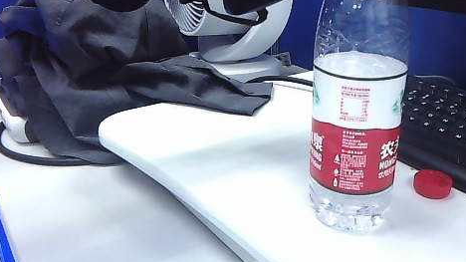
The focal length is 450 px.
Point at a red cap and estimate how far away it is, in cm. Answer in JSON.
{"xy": [432, 182], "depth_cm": 39.9}
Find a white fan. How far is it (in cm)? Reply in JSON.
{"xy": [232, 32], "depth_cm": 76.2}
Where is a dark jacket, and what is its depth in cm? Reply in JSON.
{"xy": [93, 67], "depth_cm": 58.0}
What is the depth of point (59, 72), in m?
0.582
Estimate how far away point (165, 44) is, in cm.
68.0
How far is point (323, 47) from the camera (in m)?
0.309
